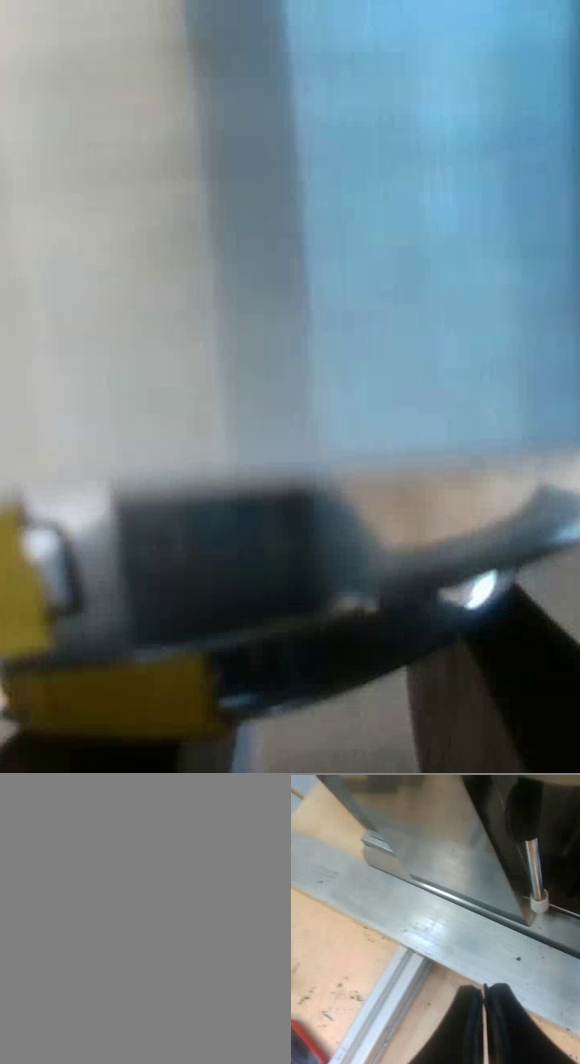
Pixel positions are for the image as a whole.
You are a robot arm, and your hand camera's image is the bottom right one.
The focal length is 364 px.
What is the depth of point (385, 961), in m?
0.349
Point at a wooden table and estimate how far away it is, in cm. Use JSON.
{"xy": [326, 955], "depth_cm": 37.0}
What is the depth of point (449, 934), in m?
0.297
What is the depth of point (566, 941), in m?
0.273
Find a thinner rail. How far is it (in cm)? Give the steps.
Pixel: (386, 1004)
Edge pixels: (365, 1003), (399, 1023)
Span in the image = √((399 − 365)² + (1023 − 1003)²) = 39 px
Physical span ≈ 3.5 cm
Depth = focal length × physical span / span in the image = 364 × 3.5 / 39 = 32.7 cm
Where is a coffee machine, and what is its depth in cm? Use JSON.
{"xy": [446, 847], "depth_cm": 23.2}
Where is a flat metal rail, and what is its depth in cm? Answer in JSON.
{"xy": [512, 955], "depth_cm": 27.9}
